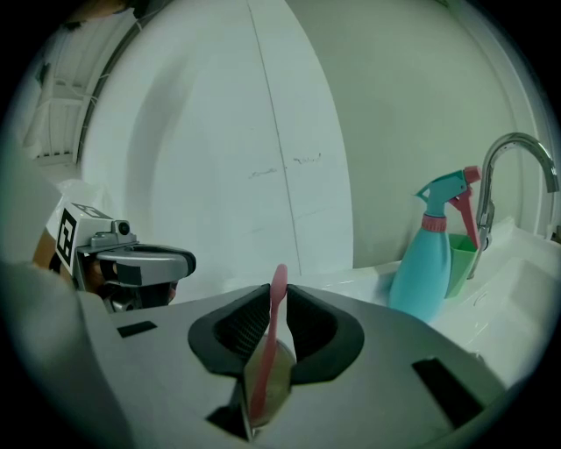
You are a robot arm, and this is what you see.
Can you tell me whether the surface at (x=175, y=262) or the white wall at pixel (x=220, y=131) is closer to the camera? Should be the surface at (x=175, y=262).
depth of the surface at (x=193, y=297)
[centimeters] That's 32.1 cm.
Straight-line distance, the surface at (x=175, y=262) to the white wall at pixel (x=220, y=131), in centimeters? It comes to 22.3 cm.
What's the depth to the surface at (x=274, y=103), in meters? Roughly 0.169 m.
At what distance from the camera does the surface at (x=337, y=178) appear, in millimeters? About 181 mm.
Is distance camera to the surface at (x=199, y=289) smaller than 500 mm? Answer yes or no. yes
